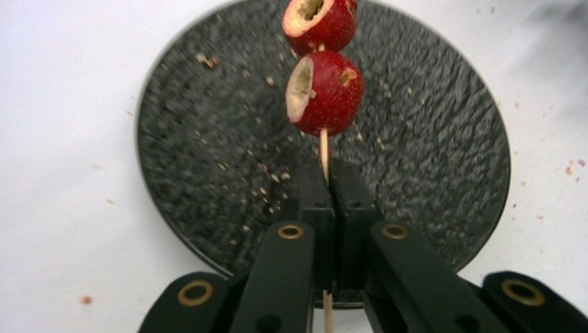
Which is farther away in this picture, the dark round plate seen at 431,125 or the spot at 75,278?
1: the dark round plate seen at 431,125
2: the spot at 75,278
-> 1
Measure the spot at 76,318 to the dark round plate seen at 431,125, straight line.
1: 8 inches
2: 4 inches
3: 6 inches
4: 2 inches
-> 1
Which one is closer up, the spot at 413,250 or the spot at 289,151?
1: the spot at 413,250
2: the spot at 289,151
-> 1
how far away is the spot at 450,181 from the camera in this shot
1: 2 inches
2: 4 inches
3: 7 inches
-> 3
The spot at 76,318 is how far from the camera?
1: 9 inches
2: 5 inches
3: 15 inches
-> 2
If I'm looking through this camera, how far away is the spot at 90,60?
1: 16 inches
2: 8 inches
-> 2
